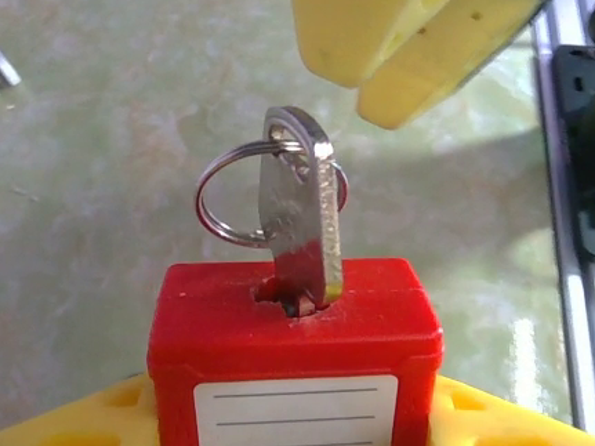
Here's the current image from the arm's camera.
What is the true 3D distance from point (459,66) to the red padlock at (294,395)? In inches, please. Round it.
roughly 5 inches
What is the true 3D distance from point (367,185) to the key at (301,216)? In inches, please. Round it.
roughly 14 inches
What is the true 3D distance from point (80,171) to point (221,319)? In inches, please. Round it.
roughly 16 inches
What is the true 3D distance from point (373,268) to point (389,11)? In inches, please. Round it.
roughly 2 inches
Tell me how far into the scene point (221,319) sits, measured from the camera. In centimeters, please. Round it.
Around 7 centimeters.
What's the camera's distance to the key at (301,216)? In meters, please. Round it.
0.07 meters.
